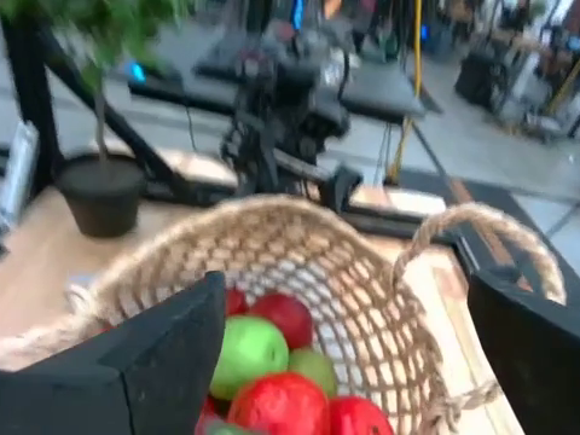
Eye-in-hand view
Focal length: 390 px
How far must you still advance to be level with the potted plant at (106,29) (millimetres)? 342 millimetres
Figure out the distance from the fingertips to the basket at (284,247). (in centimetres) 31.1 centimetres
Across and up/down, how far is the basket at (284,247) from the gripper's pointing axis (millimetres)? 48 millimetres left; 117 millimetres down
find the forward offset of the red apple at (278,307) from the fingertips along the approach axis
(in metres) 0.263 metres
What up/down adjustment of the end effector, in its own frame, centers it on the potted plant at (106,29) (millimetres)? 100 millimetres up
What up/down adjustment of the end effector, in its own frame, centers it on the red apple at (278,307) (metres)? 0.178 metres down
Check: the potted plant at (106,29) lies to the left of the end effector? yes
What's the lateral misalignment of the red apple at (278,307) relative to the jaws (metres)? 0.054 metres left
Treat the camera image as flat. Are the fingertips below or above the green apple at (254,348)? above
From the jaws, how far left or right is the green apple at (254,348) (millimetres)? 68 millimetres left
